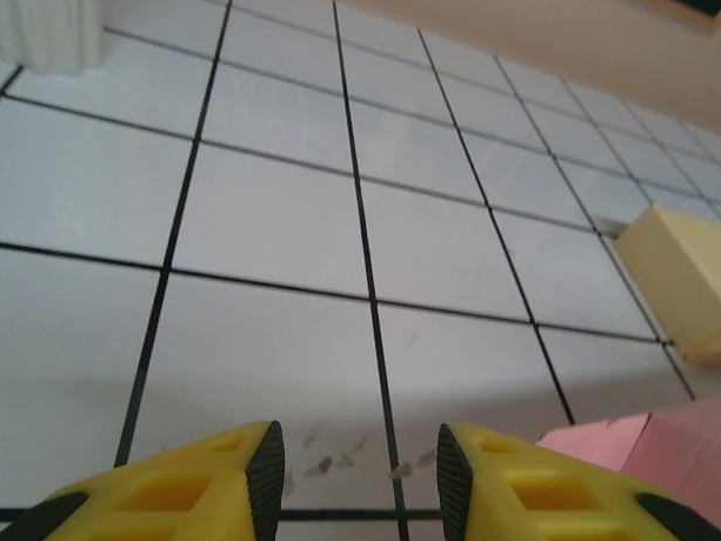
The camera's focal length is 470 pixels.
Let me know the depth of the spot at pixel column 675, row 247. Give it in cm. About 30.9 cm from the camera.
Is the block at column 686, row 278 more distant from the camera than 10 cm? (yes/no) yes
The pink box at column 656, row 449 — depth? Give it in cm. It's about 16.2 cm away.
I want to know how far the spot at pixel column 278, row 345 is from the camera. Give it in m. The spot at pixel column 278, row 345 sits about 0.201 m away.
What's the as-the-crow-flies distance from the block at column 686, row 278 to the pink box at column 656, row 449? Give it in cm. Estimated: 18.4 cm.
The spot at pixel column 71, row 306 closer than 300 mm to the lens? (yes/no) yes
